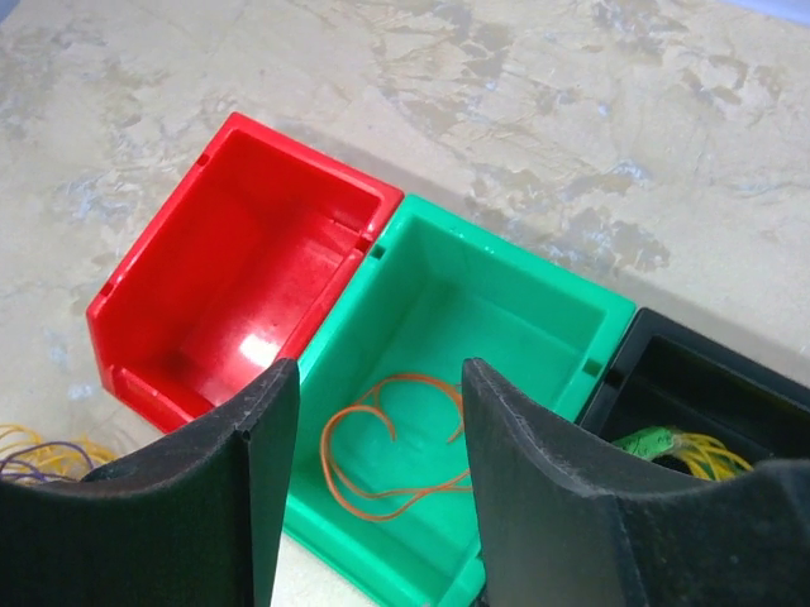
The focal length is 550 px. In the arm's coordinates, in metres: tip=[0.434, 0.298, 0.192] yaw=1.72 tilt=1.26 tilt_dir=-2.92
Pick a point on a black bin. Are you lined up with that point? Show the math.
Black bin: pixel (724, 380)
Where the gripper would land if it went straight down: (447, 443)
Gap right in the image ≈ 0.125 m
Gap up in the image ≈ 0.016 m
Image right, in the arm's axes = (cos(yaw), sin(yaw)) = (cos(1.72), sin(1.72)) = (-0.149, 0.989)
Image up, in the arm's axes = (-sin(yaw), cos(yaw)) = (-0.989, -0.149)
Move = gap right × image right + gap up × image up = 0.125 × (-0.149, 0.989) + 0.016 × (-0.989, -0.149) = (-0.034, 0.121) m
Goal = tip + move = (0.434, 0.298) + (-0.034, 0.121) = (0.400, 0.419) m
Distance to move = √((-0.034)² + 0.121²) = 0.126 m
Lined up (within 0.02 m)? 0.126 ≥ 0.02, so no
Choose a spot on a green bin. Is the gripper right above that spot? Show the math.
Green bin: pixel (495, 277)
Where the gripper would land if it went straight down: (447, 443)
Gap right in the image ≈ 0.033 m
Gap up in the image ≈ 0.077 m
Image right, in the arm's axes = (cos(yaw), sin(yaw)) = (cos(1.72), sin(1.72)) = (-0.149, 0.989)
Image up, in the arm's axes = (-sin(yaw), cos(yaw)) = (-0.989, -0.149)
Move = gap right × image right + gap up × image up = 0.033 × (-0.149, 0.989) + 0.077 × (-0.989, -0.149) = (-0.081, 0.021) m
Goal = tip + move = (0.434, 0.298) + (-0.081, 0.021) = (0.353, 0.319) m
Distance to move = √((-0.081)² + 0.021²) = 0.084 m
Lined up (within 0.02 m)? 0.084 ≥ 0.02, so no
